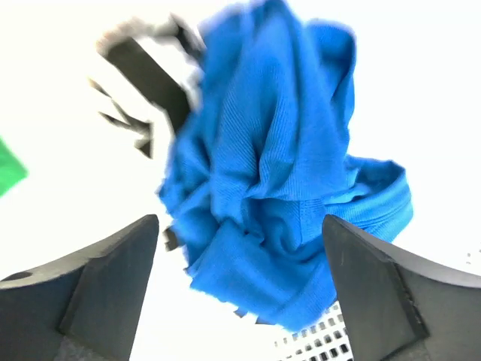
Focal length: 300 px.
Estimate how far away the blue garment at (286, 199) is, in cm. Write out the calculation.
Actual span: about 20.4 cm
Opposite edges: (219, 23), (327, 306)
Span in pixels = sqrt((327 - 219)^2 + (306 - 23)^2) = 303 px
Depth = focal length * actual span / span in pixels = 300 * 20.4 / 303 = 20.2 cm
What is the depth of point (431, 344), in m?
0.07
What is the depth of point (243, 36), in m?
0.19
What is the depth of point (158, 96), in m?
0.18
